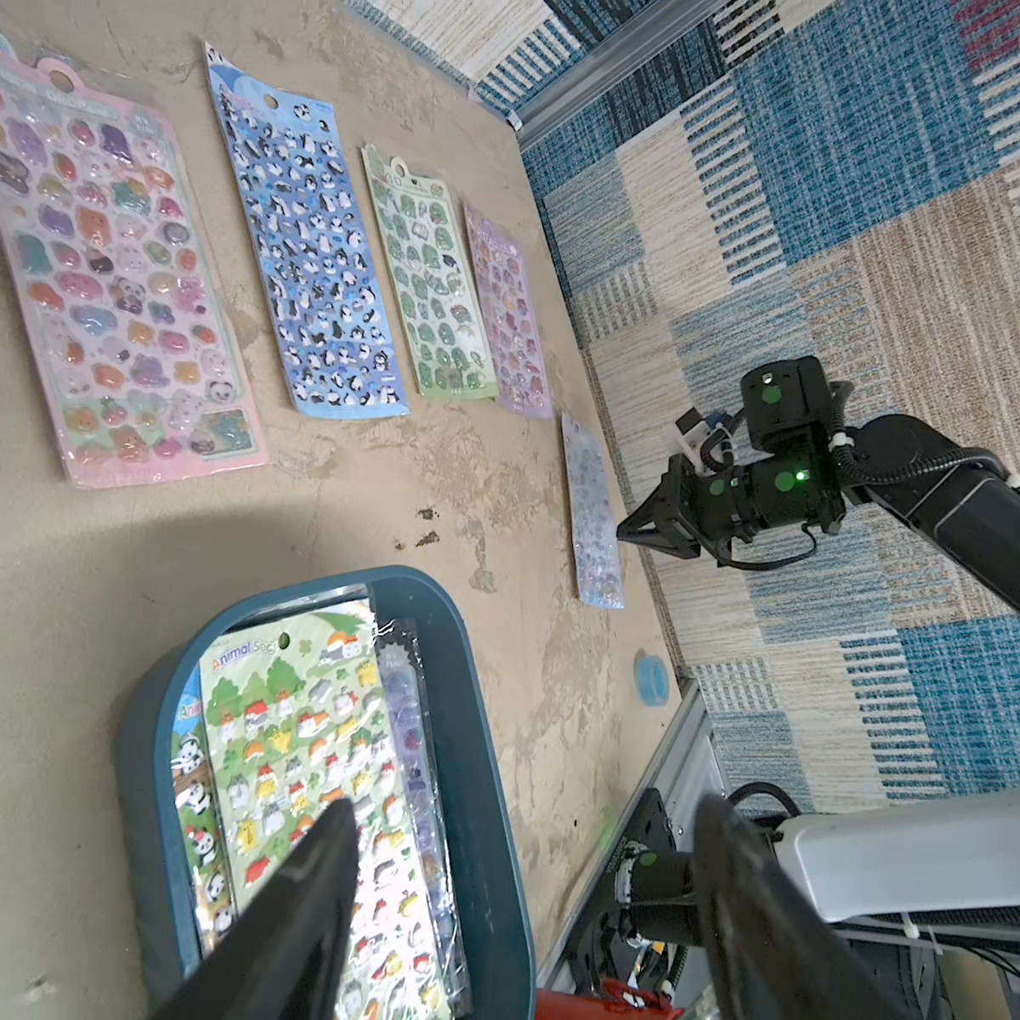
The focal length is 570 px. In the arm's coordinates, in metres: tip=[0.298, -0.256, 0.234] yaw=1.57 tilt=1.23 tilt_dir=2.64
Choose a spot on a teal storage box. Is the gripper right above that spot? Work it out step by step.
Teal storage box: pixel (407, 597)
Going straight down, the gripper lands at: (52, 827)
Offset right in the picture ~ 0.112 m
Offset up in the picture ~ 0.104 m
Picture right, in the arm's axes = (cos(yaw), sin(yaw)) = (cos(1.57), sin(1.57)) = (0.001, 1.000)
Picture up, in the arm's axes = (-sin(yaw), cos(yaw)) = (-1.000, 0.001)
Move = offset right * picture right + offset up * picture up = 0.112 * (0.001, 1.000) + 0.104 * (-1.000, 0.001) = (-0.104, 0.112) m
New position = tip + move = (0.298, -0.256) + (-0.104, 0.112) = (0.194, -0.144) m
Length of the move = sqrt((-0.104)**2 + 0.112**2) = 0.153 m
Lined up (within 0.02 m)? 0.153 >= 0.02, so no
